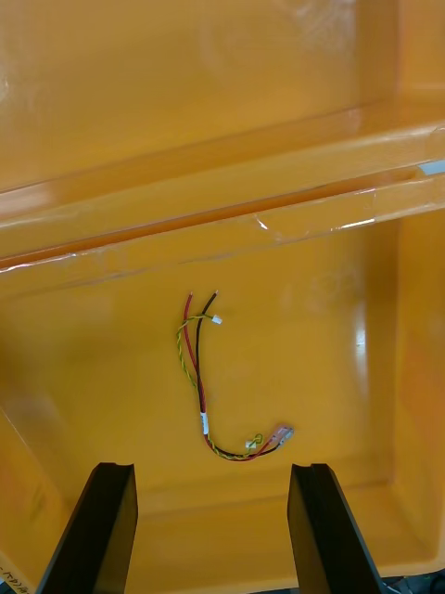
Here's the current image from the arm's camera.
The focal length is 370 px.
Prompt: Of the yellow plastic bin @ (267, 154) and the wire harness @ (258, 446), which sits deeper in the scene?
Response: I'd go with the wire harness.

